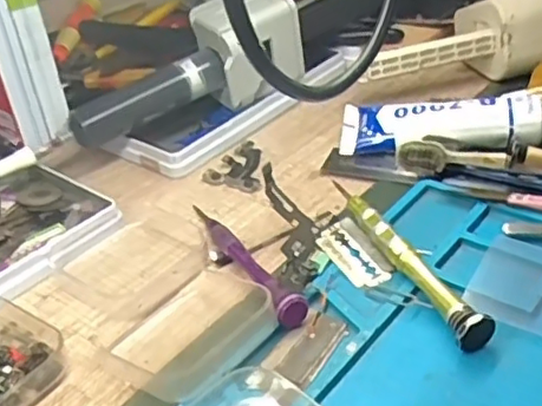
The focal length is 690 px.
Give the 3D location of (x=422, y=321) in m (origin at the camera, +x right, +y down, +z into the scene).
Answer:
(0.063, 0.049, 0.282)

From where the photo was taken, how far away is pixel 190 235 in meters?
0.352

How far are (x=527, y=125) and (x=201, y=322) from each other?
0.684 ft

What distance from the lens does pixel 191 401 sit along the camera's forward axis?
0.253m

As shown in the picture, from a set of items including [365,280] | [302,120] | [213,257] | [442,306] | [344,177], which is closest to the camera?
[442,306]

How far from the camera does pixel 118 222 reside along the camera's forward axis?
0.364m

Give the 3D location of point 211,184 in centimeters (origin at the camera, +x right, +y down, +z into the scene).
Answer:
(-3.4, -1.0, 39.7)

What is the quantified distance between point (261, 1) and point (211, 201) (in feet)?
0.446

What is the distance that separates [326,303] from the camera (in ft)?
0.971

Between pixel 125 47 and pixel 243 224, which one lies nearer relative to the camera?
pixel 243 224

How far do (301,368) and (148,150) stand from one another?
7.61 inches

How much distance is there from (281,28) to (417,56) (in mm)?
90

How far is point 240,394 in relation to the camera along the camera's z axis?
256 millimetres

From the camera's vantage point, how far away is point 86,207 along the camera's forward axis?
0.383 m

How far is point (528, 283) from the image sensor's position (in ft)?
0.961

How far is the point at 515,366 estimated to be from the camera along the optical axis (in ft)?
0.860

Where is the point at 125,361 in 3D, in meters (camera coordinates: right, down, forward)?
(-0.061, 0.066, 0.287)

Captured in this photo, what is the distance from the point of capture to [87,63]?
1.616 feet

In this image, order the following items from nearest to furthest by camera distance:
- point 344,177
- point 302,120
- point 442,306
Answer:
point 442,306, point 344,177, point 302,120

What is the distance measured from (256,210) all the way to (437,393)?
0.501 ft

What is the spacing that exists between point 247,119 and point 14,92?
13.8 cm

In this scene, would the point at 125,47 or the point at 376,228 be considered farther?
the point at 125,47

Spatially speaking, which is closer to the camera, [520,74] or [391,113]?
[391,113]
